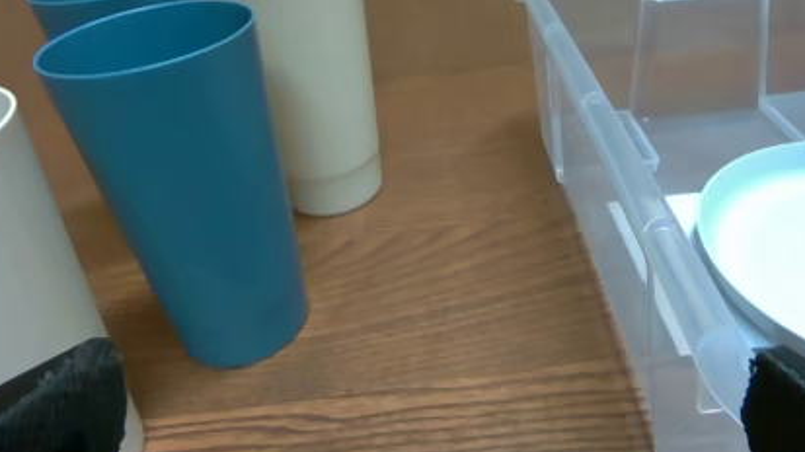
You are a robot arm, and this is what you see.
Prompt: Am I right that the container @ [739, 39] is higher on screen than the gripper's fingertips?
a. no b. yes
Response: b

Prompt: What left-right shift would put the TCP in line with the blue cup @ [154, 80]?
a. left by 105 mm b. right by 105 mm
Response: a

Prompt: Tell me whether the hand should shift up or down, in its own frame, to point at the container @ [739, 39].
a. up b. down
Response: b

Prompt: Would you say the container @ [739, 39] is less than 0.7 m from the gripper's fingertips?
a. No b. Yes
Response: b

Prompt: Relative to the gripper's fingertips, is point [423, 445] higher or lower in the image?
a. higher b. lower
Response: b

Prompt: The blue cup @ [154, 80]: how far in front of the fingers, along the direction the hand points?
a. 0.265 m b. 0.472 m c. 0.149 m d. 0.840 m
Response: c

